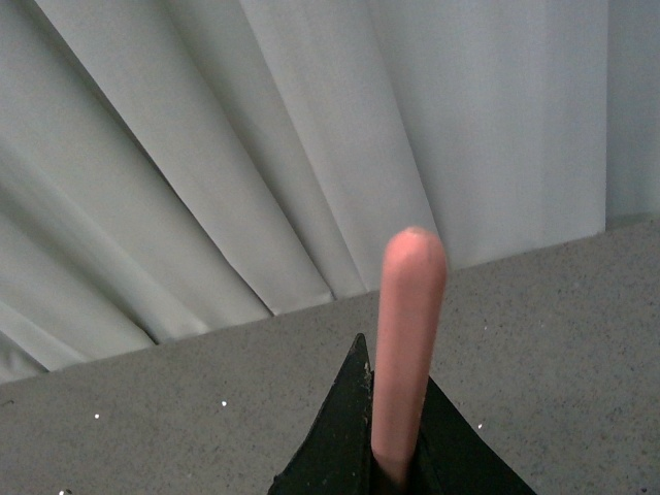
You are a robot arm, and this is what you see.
Tell me how far into the scene the spot at pixel 564,74 sits, measured from the camera. (in mm)
Answer: 315 millimeters
distance camera the spot at pixel 467,219
(in mm)
Answer: 441 millimeters
How much distance lies between the spot at pixel 213,177 and the chopstick at 409,330, point to point in mm?
Answer: 335 millimeters
